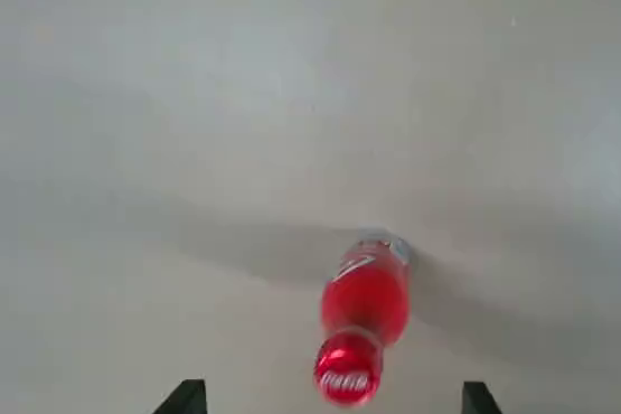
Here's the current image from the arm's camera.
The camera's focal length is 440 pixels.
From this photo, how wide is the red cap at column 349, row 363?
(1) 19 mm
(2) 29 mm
2
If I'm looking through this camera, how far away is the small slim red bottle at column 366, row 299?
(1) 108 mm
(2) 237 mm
2
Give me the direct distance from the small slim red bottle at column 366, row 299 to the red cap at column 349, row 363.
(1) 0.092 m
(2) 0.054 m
2
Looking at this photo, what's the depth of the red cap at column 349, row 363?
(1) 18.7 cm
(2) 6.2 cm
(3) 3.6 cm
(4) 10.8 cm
1
